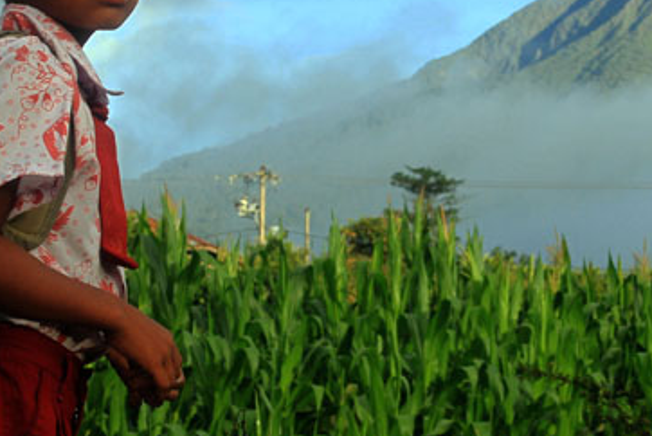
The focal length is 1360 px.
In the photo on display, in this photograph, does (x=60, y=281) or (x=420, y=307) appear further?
(x=420, y=307)

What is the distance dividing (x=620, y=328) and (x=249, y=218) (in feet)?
7.06

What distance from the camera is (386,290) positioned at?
6594 millimetres

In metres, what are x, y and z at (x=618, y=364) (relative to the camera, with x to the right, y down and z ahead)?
(1.53, 0.77, 7.00)

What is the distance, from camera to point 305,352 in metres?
5.99

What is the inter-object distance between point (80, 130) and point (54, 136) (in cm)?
9

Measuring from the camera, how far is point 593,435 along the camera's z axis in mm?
6000

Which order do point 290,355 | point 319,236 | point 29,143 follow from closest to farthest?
point 29,143
point 290,355
point 319,236

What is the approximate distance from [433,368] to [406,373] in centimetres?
15

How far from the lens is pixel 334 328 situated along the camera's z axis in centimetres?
612

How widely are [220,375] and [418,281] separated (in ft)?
4.62

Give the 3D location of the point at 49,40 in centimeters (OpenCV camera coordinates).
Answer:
(-45, -29, 229)

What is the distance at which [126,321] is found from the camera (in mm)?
2149

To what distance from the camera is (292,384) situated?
575 cm

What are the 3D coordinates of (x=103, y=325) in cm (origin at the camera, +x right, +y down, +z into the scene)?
(-34, 17, 214)

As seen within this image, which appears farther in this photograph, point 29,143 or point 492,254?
point 492,254

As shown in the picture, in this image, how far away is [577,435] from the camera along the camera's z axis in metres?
6.24

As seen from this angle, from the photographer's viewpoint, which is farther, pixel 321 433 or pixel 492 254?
pixel 492 254

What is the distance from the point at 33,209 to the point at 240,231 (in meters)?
4.66

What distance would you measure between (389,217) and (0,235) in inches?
192

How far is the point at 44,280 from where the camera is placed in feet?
6.93

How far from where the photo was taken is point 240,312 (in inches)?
234

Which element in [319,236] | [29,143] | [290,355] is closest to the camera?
[29,143]
